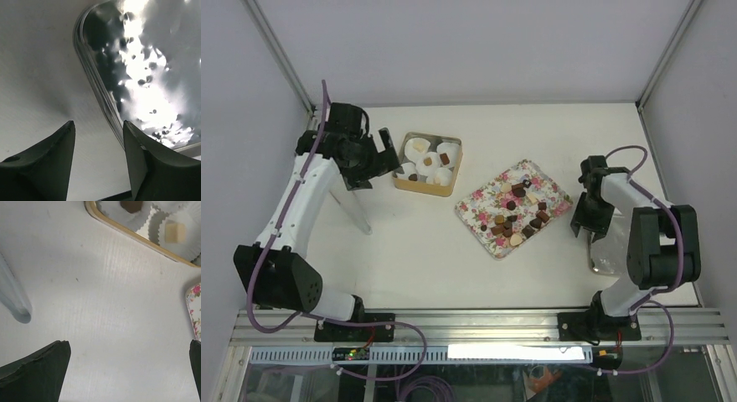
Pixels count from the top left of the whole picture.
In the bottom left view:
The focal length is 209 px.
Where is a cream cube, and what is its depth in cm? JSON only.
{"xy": [175, 232], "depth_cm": 28.8}
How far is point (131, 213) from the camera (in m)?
0.269
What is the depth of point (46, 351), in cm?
11.6
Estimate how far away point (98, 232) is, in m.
0.287
